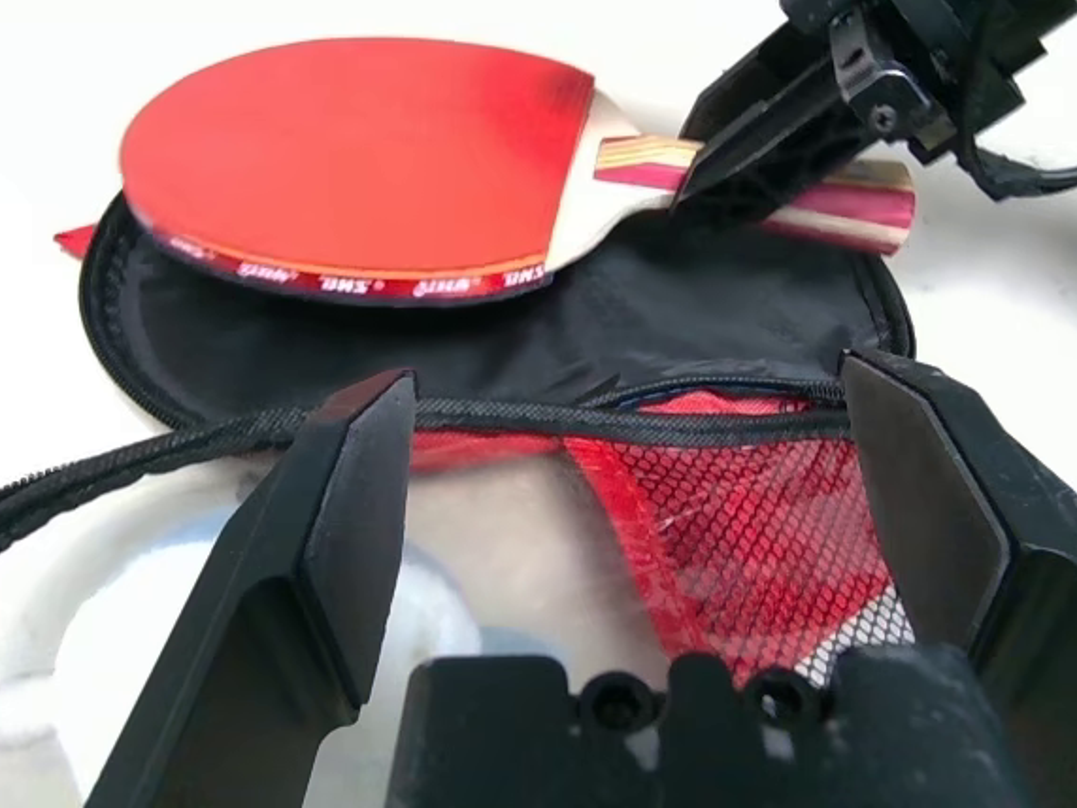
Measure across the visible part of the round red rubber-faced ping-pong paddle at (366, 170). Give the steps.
True size ≈ 18.7 cm
Endpoints: (121, 170), (683, 170)
Apparent size = 683 - 121 = 562 px
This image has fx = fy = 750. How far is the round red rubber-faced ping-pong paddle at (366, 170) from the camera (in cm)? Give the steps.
Distance = focal length × true size / apparent size = 750 × 18.7 / 562 = 25.0 cm
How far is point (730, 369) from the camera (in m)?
0.247
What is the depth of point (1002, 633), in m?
0.077
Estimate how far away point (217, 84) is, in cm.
27.5
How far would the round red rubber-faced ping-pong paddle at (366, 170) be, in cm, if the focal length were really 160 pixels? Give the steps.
Distance = focal length × true size / apparent size = 160 × 18.7 / 562 = 5.3 cm
